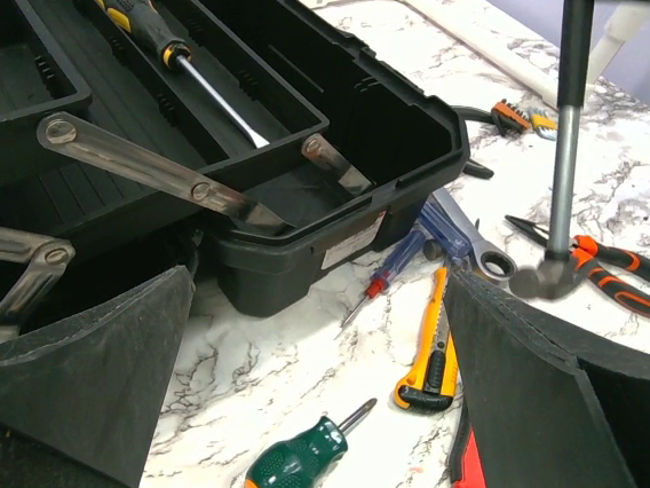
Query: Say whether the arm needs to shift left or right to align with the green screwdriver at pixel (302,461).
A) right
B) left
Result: B)
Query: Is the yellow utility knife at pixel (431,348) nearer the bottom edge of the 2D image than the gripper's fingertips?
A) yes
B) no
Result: A)
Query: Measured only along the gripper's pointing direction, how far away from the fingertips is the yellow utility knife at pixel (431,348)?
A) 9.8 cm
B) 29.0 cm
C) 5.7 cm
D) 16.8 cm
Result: C)
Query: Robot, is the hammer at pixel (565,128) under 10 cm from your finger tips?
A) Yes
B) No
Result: B)
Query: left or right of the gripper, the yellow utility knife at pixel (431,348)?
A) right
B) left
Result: A)
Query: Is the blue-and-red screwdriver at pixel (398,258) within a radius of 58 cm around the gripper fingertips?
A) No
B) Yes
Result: B)
